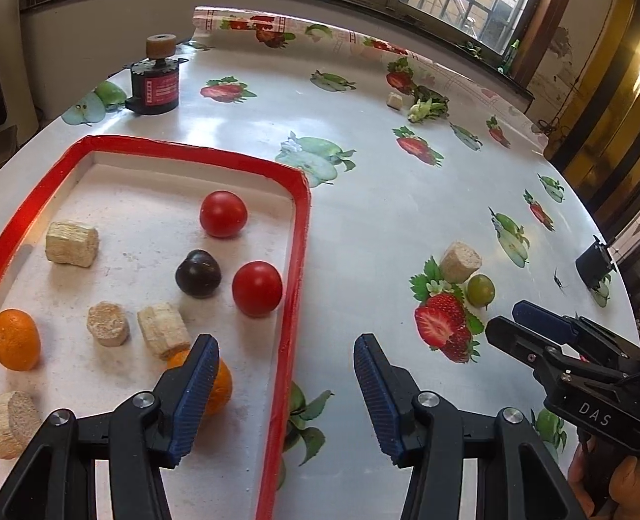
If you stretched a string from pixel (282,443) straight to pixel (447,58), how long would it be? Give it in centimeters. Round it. 143
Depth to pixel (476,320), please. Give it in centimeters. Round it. 23
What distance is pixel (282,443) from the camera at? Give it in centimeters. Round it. 12
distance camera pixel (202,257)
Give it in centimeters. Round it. 16
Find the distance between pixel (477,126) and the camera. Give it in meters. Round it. 0.55
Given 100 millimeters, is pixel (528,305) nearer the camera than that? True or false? False.
